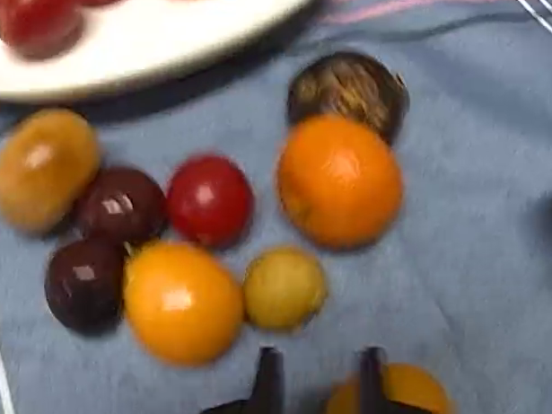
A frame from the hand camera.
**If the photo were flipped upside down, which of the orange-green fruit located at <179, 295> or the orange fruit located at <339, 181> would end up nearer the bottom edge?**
the orange fruit

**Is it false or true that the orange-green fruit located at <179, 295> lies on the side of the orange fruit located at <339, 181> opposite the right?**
true

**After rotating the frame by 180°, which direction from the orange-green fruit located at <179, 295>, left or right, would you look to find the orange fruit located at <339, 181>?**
left

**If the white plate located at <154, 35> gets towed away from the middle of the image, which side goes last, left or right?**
right

